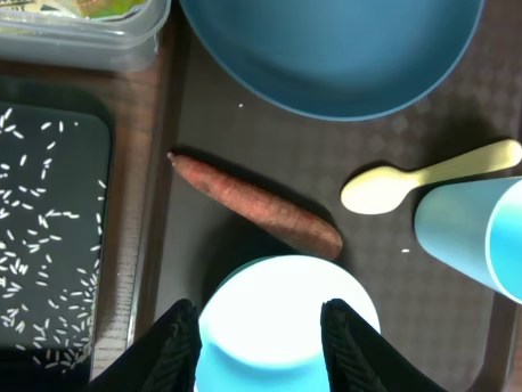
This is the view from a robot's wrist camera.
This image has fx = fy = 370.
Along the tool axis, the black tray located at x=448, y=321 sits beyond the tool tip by 15.2 cm.
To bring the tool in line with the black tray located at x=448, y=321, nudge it right.
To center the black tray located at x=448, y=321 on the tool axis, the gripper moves 15.8 cm right and 16.0 cm down.
